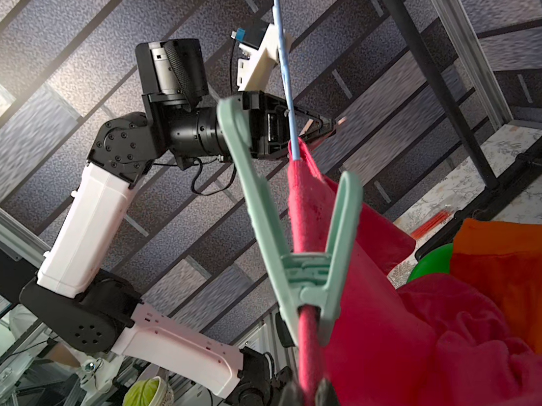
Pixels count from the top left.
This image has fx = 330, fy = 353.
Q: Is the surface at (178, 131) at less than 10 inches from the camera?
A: no
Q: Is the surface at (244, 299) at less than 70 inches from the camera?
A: yes
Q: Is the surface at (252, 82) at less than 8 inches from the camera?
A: no
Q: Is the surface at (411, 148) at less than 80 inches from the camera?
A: yes
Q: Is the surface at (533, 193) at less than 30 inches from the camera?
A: yes
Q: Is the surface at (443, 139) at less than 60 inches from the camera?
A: yes
